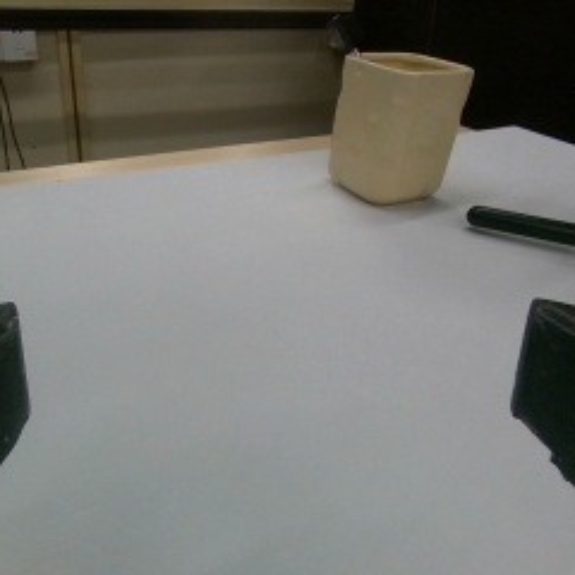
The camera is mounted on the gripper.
With an aperture of 200 mm, is the gripper wide enough for the cup near <401, 128>? Format: JSON
Answer: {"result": true}
In which direction, left or right, would the cup near <401, 128> need to slide to be horizontally centred in this wrist-camera image? Format: JSON
Answer: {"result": "left"}
